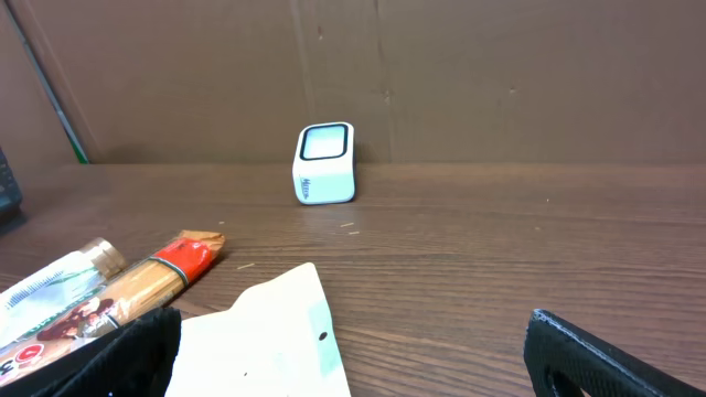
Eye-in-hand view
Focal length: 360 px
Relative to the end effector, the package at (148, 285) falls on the left.
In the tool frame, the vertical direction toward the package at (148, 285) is down.
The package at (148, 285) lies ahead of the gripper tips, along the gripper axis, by 174 mm.
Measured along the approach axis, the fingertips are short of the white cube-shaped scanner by 413 mm.
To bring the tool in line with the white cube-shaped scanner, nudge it left.
